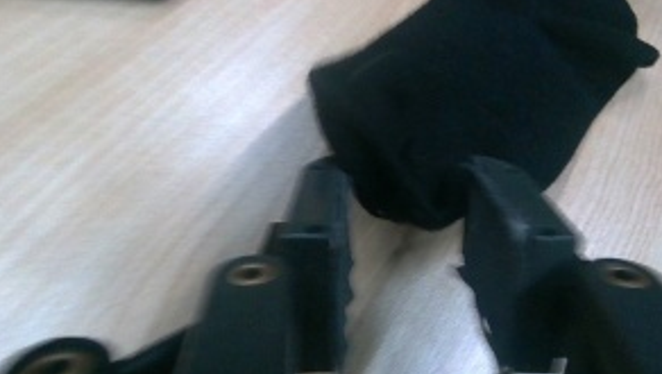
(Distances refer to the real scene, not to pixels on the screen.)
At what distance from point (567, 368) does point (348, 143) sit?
2.53 inches

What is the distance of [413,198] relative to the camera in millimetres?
108

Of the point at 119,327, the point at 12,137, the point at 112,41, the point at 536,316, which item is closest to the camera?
the point at 536,316

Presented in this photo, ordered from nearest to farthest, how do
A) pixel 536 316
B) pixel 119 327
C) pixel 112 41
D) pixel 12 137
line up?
pixel 536 316 < pixel 119 327 < pixel 12 137 < pixel 112 41

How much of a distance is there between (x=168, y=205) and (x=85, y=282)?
2.8cm

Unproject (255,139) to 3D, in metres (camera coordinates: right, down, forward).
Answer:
(-0.023, -0.015, 0.151)

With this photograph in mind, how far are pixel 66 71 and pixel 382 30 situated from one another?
4.18 inches

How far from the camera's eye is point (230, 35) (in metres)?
0.171

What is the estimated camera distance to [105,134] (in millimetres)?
145

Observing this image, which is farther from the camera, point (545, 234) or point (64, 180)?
point (64, 180)

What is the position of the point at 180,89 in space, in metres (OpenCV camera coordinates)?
(-0.047, -0.031, 0.156)

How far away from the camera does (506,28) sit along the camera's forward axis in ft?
0.602

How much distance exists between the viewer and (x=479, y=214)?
0.295 ft

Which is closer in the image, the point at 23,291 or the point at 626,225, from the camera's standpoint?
the point at 23,291

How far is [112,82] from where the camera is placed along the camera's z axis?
6.07 inches

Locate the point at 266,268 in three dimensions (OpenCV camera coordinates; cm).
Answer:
(-0.9, 1.2, 7.2)

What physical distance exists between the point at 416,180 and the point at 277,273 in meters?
0.048

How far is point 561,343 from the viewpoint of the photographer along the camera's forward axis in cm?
7.3

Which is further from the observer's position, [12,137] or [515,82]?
[515,82]

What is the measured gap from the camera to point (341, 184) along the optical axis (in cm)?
9.4

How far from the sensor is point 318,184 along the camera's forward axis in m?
0.093

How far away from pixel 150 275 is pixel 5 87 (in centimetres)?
7.5

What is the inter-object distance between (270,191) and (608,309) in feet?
0.323
